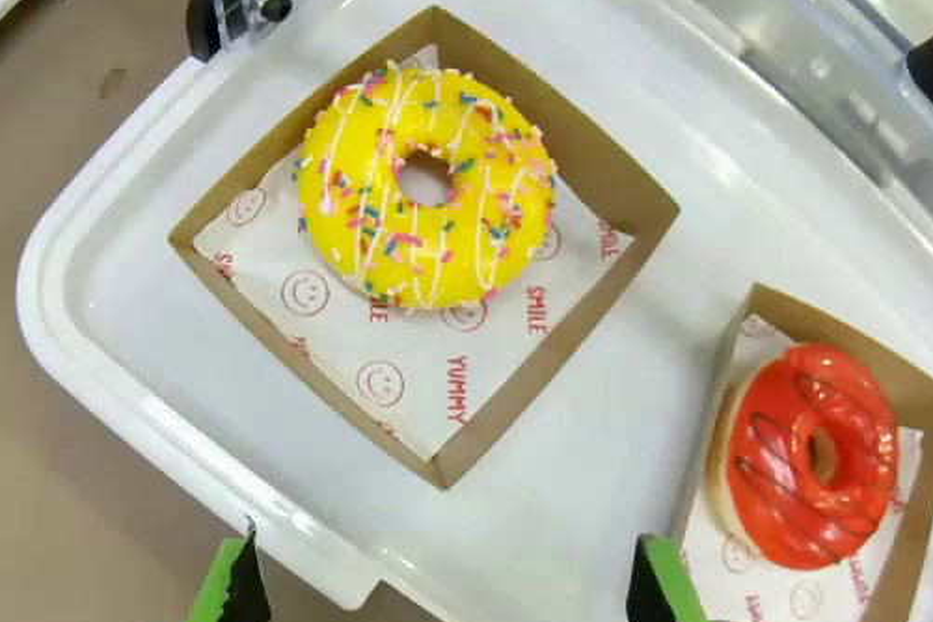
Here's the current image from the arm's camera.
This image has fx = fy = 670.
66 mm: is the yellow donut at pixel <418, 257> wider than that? Yes.
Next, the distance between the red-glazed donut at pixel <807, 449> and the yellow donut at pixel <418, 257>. I'd say 164 mm.
